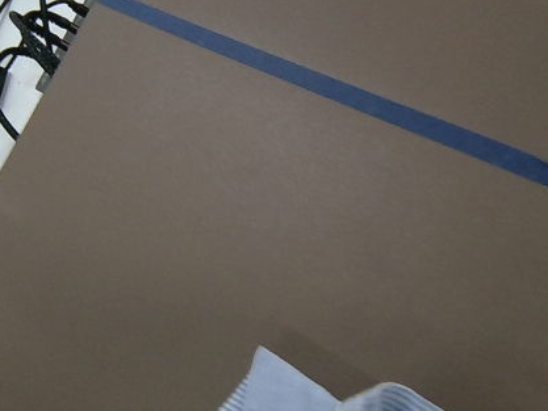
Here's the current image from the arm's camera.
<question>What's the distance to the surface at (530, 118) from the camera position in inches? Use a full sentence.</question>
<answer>Seen from the camera, the surface at (530, 118) lies at a depth of 10.0 in.</answer>
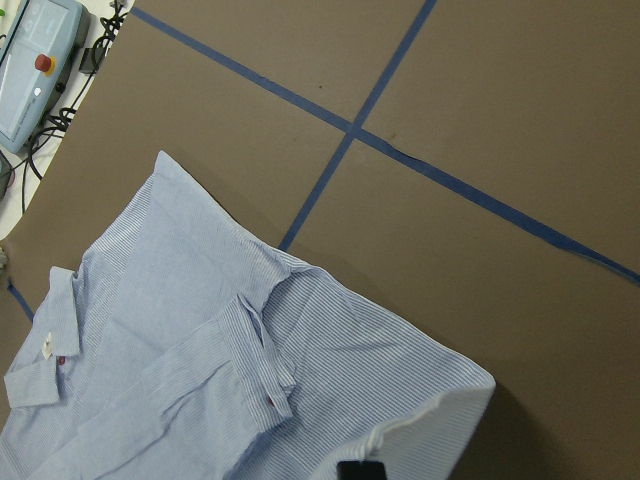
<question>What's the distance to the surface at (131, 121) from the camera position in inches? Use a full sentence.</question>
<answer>Seen from the camera, the surface at (131, 121) lies at a depth of 22.3 in.</answer>
